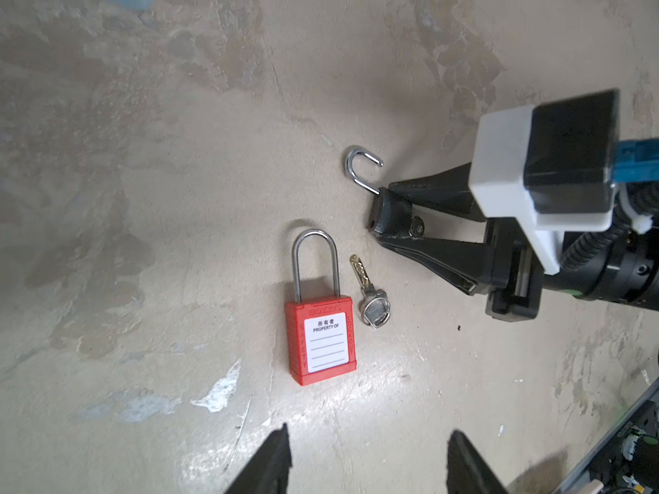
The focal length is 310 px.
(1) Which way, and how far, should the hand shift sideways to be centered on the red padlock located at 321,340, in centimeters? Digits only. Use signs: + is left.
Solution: 2.7
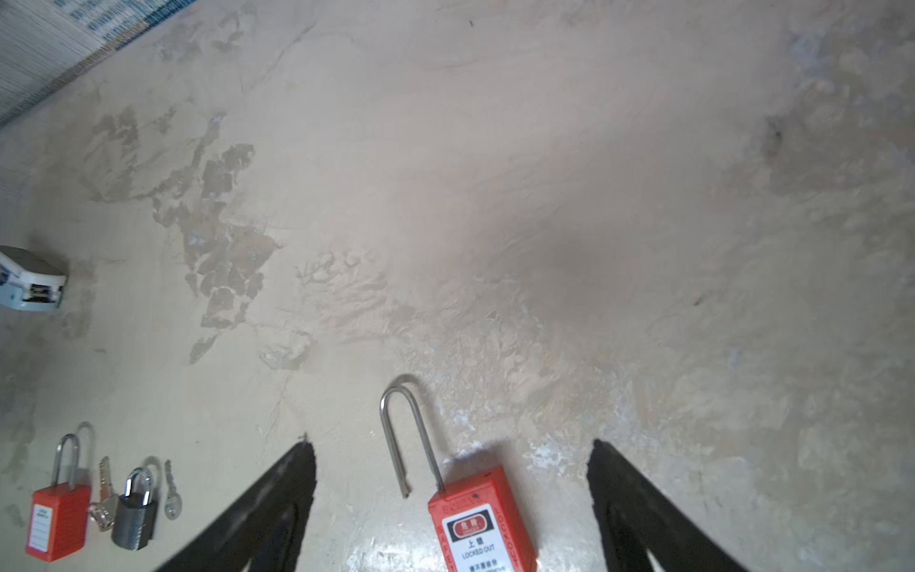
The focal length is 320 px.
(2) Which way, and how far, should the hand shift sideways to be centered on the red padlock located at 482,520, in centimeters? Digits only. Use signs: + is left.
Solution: -1.6
